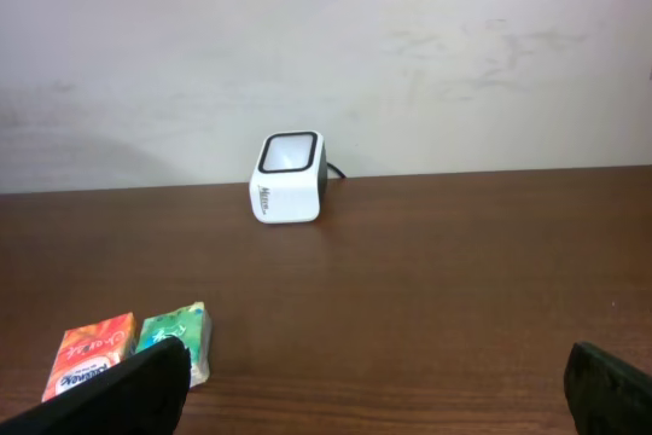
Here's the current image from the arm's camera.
Does the small orange box at (98,344) appear on the left or right relative to the tool tip? Answer in a sentence.
I'm going with left.
Would a 20cm advance of the TCP along its approach vector fall short of the small orange box at (98,344)?
No.
